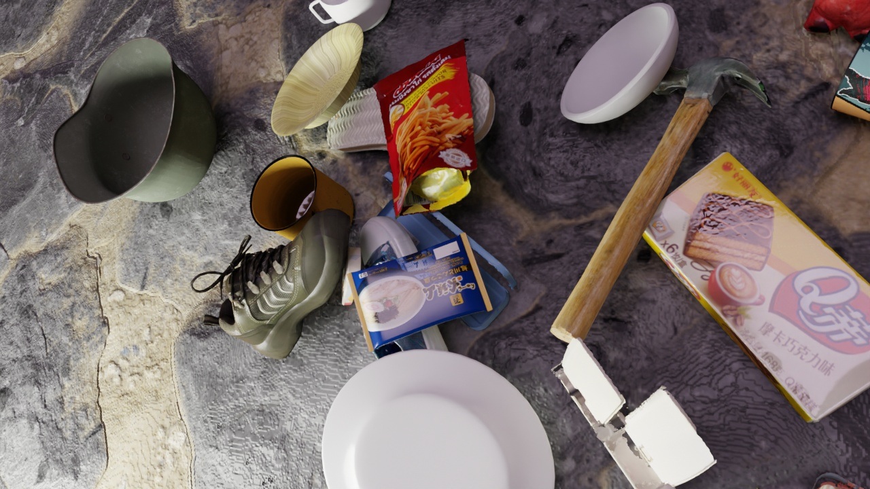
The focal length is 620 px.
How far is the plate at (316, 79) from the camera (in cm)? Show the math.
Edge pixels: (361, 27), (279, 136)
Physical size across the view ≈ 18.8 cm
Size in the image = √((361 − 279)² + (136 − 27)²) = 136 px
Depth = focal length × physical size ÷ size in the image = 620 × 18.8 ÷ 136 = 85.7 cm
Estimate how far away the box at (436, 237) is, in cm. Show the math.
Edge pixels: (385, 173), (513, 288)
Physical size across the view ≈ 19.9 cm
Size in the image = √((513 − 385)² + (288 − 173)²) = 172 px
Depth = focal length × physical size ÷ size in the image = 620 × 19.9 ÷ 172 = 71.7 cm
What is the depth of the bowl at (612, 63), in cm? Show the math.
Edge pixels: (673, 9), (565, 117)
Physical size across the view ≈ 16.4 cm
Size in the image = √((673 − 565)² + (117 − 9)²) = 153 px
Depth = focal length × physical size ÷ size in the image = 620 × 16.4 ÷ 153 = 66.5 cm
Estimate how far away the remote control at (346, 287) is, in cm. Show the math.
Edge pixels: (356, 246), (346, 305)
Physical size across the view ≈ 7.1 cm
Size in the image = √((356 − 346)² + (305 − 246)²) = 60 px
Depth = focal length × physical size ÷ size in the image = 620 × 7.1 ÷ 60 = 73.4 cm
